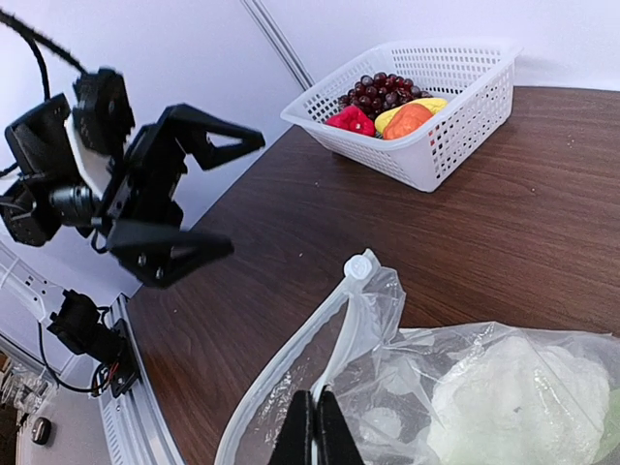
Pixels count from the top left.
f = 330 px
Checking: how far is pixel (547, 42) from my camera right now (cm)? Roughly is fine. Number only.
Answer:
36
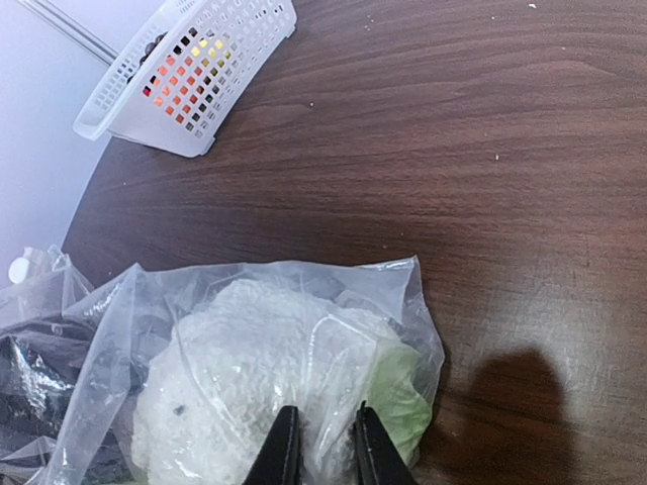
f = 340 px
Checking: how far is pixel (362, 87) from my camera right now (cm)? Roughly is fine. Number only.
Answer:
22
